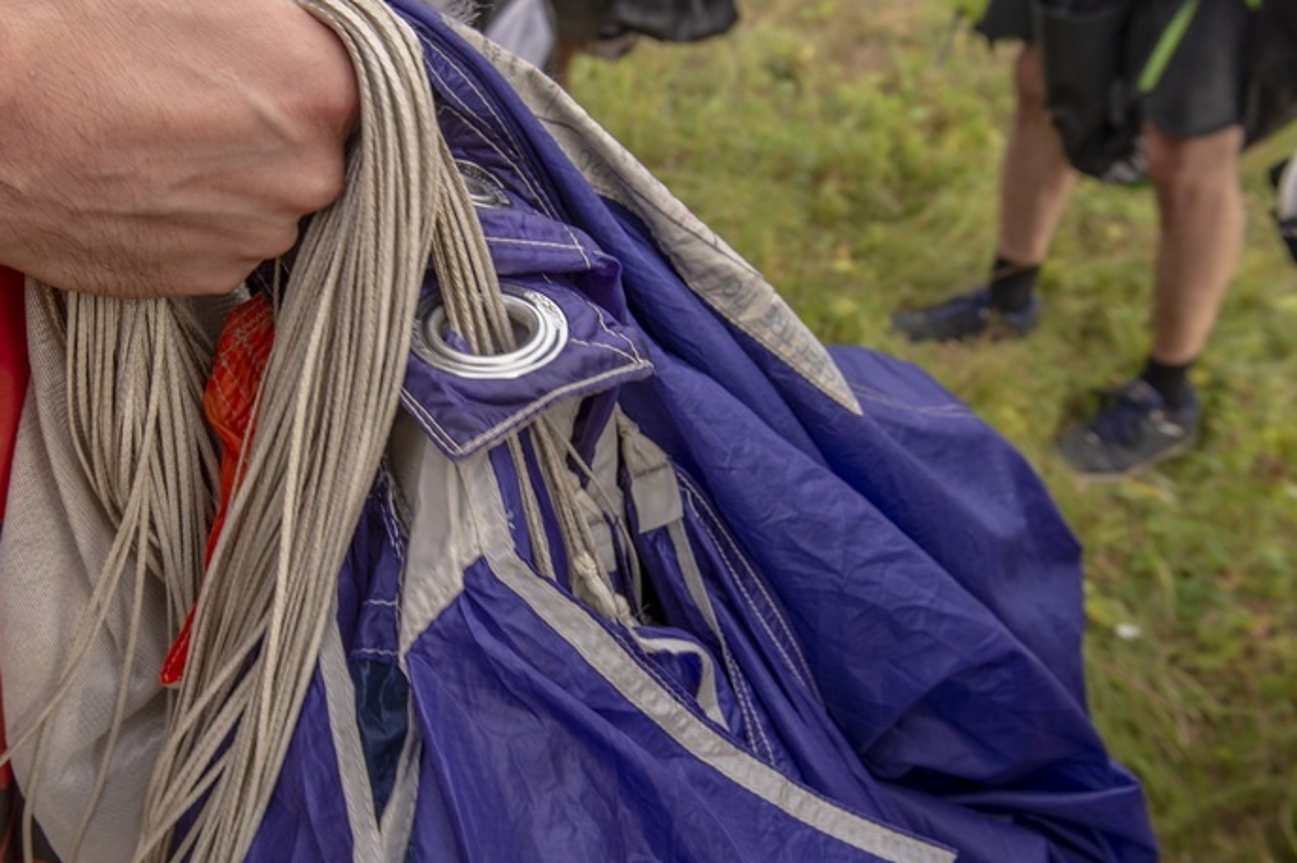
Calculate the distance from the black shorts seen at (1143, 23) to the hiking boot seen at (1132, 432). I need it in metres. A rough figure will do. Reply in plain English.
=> Looks like 0.6 m.
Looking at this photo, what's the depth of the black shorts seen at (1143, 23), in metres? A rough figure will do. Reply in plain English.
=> It's about 2.0 m away.
